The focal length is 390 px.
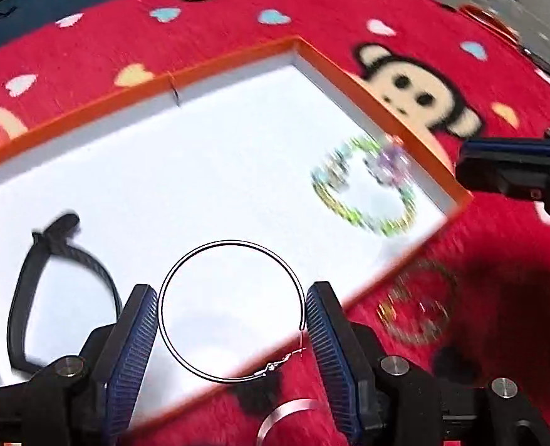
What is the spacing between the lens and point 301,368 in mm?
195

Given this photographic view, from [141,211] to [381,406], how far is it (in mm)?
192

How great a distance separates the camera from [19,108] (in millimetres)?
263

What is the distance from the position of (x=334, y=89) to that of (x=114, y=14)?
0.828 ft

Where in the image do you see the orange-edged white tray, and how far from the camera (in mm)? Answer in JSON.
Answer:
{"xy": [57, 126], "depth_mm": 223}

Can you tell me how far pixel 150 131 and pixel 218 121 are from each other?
5.1 cm

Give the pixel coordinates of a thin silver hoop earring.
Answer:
[232, 243]

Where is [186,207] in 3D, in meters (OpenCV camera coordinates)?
(-0.054, -0.009, 0.233)

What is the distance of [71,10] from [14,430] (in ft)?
4.124

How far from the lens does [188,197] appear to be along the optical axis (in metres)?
0.237

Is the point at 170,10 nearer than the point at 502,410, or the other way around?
the point at 502,410

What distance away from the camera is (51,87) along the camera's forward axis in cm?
27.8

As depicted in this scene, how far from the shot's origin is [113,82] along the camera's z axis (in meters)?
0.286

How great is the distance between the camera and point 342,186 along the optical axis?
0.843ft

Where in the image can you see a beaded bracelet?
[364,189]

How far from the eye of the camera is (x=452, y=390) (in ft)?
0.246

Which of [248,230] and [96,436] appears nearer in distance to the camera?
[96,436]

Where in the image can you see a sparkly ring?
[420,311]

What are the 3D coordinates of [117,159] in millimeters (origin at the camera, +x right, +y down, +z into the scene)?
(-107, -43, 245)

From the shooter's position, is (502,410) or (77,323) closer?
(502,410)

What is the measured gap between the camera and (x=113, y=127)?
0.252m

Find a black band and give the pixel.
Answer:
(57, 295)
